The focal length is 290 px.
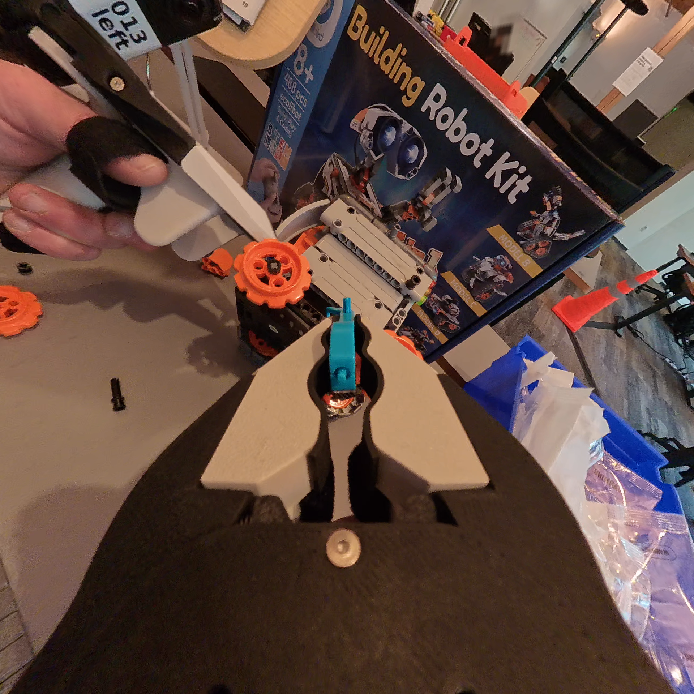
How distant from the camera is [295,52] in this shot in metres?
0.272

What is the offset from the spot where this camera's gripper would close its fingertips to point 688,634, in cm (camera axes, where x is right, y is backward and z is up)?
(24.6, -5.8, -22.2)

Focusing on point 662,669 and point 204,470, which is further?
point 662,669

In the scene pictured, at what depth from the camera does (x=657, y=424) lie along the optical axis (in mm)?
2394

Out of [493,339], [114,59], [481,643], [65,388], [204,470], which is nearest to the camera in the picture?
[481,643]

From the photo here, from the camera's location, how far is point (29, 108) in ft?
0.442

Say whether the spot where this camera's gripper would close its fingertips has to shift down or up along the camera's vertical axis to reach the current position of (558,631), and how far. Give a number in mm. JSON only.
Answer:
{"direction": "down", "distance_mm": 55}

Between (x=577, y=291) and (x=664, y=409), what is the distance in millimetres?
1344

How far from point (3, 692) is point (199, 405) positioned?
155 mm

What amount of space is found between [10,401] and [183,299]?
13.2 centimetres

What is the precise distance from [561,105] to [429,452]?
4.168ft

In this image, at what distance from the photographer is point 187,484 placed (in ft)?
0.206

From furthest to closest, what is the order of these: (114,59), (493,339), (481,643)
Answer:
(493,339) > (114,59) > (481,643)

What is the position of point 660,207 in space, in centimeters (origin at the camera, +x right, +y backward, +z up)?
(476.8, -442.7, 211.9)

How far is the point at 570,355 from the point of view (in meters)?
2.359

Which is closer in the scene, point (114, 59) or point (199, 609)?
point (199, 609)

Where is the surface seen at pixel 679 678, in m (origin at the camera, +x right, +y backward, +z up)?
(0.229, -0.200, -0.228)

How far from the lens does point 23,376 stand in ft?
0.632

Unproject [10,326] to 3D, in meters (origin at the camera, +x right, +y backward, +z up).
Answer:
(-0.225, -0.195, 0.013)

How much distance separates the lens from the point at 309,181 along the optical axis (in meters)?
0.308

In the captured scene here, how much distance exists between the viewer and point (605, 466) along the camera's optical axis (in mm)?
316

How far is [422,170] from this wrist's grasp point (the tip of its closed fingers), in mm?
160

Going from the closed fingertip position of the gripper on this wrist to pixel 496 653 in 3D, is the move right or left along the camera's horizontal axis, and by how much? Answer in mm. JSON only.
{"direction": "right", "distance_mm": 20}

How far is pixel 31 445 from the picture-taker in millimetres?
178

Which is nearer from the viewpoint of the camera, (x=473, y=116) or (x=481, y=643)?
(x=481, y=643)

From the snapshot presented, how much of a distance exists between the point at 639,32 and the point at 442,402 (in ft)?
21.888

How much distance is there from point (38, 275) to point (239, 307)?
17.1 centimetres
